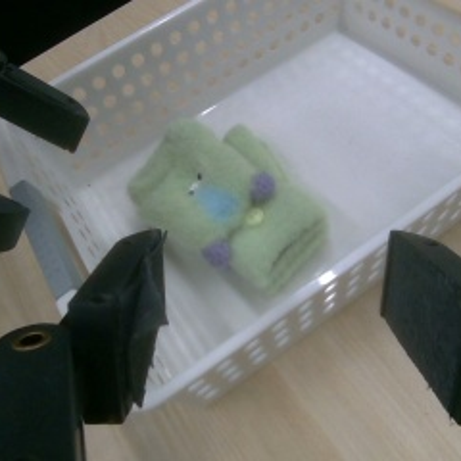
At what distance from the camera does the purple pom-pom @ column 262, row 187 appear, in cm? Return JSON.
Answer: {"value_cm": 23.2}
Can you estimate how far the purple pom-pom @ column 262, row 187 is from the white perforated basket @ column 408, row 106, in cm? Return JSON.
Answer: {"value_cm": 14.5}
What's the overall length of the green plush cloth @ column 212, row 189, in cm? Return JSON.
Answer: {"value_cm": 11.4}
